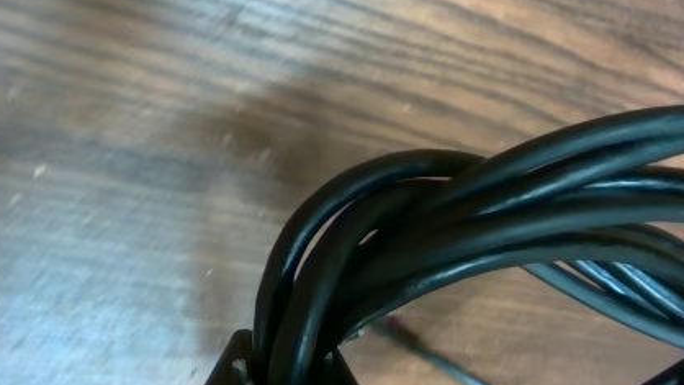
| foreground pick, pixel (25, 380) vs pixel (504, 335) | pixel (25, 380) |
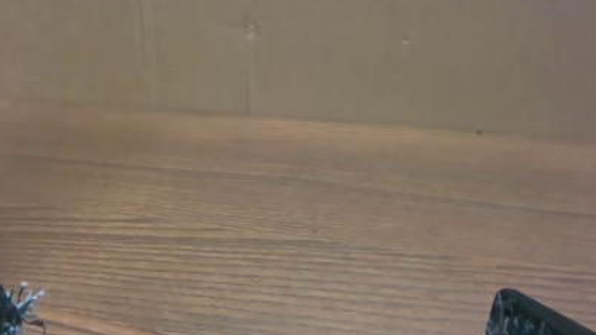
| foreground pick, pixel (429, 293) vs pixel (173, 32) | pixel (429, 293) |
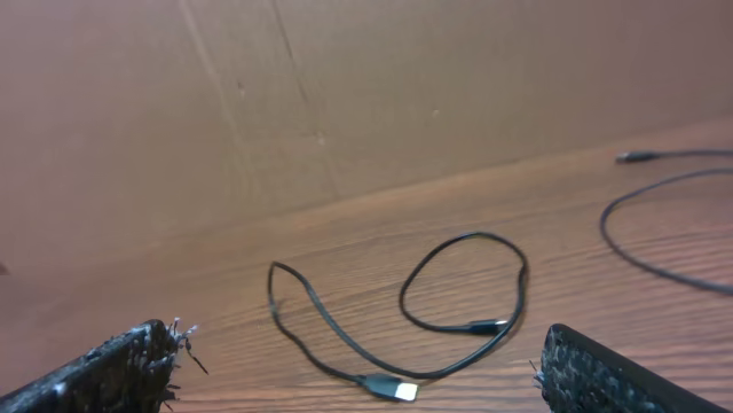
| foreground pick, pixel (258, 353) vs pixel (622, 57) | pixel (258, 353) |
